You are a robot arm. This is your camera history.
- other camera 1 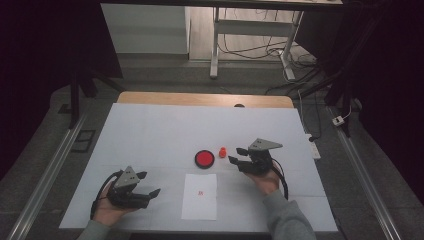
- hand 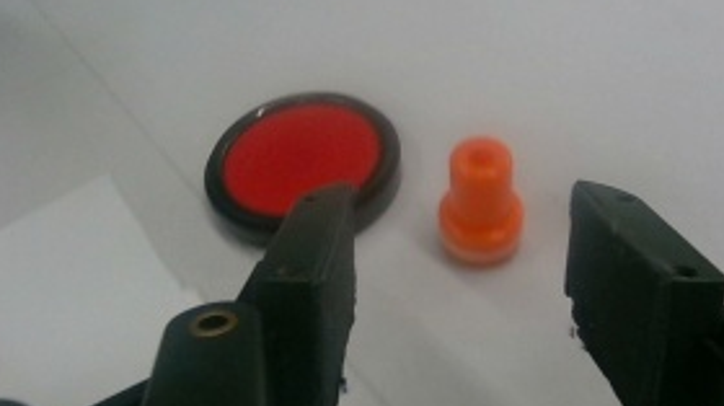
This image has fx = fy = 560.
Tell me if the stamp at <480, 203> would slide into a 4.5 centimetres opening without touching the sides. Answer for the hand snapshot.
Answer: yes
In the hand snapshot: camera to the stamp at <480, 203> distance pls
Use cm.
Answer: 16.7 centimetres.
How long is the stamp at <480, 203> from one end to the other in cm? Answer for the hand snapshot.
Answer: Probably 3.9 centimetres.
